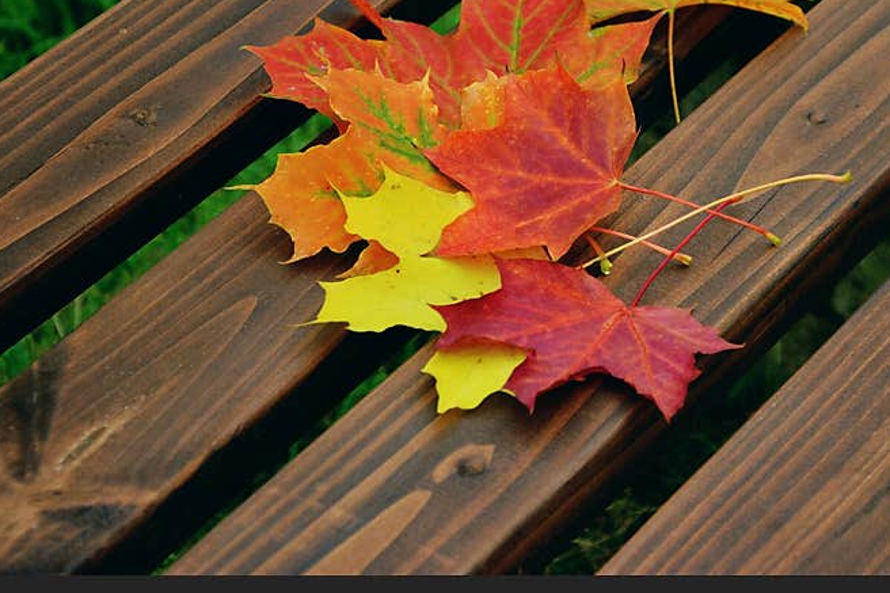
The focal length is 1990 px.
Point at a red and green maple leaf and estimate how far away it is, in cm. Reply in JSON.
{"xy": [581, 333], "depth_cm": 83.6}
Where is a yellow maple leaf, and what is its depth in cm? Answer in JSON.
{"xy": [413, 270], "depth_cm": 84.8}
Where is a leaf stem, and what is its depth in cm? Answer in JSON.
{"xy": [727, 202], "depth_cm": 88.8}
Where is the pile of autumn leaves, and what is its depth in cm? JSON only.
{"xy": [499, 164], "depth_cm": 85.4}
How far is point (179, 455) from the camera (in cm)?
83.1
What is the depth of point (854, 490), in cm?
81.4
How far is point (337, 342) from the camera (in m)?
0.863
